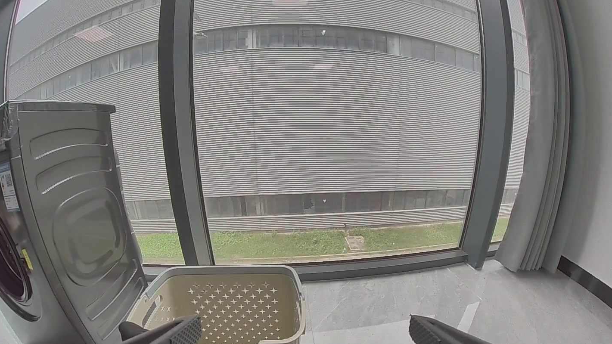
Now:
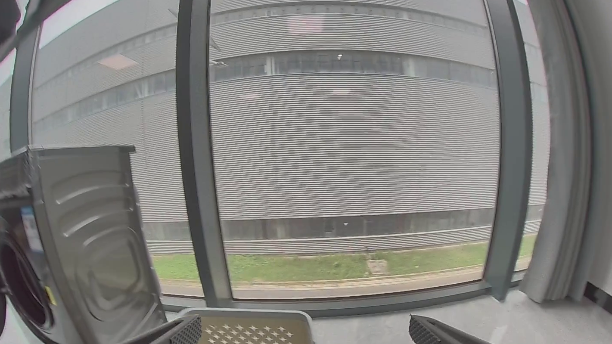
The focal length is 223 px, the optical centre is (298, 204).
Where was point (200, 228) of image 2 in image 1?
[182, 200]
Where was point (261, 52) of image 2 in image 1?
[242, 25]
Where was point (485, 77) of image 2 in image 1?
[469, 61]
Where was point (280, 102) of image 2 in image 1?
[262, 75]
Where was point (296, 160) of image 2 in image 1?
[277, 135]
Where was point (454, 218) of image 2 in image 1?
[432, 196]
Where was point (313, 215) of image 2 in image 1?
[293, 191]
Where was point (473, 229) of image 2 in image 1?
[449, 209]
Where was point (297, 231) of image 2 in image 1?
[276, 207]
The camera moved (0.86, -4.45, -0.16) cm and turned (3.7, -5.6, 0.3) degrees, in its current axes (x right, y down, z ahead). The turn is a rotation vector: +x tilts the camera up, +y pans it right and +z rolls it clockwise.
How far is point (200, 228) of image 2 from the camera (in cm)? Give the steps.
Match in image 1: (182, 200)
Lens distortion: too large to triangulate
Depth ≈ 83.8 cm
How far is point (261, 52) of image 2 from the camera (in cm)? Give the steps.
Match in image 1: (242, 25)
Lens distortion: too large to triangulate
Depth ≈ 77.7 cm
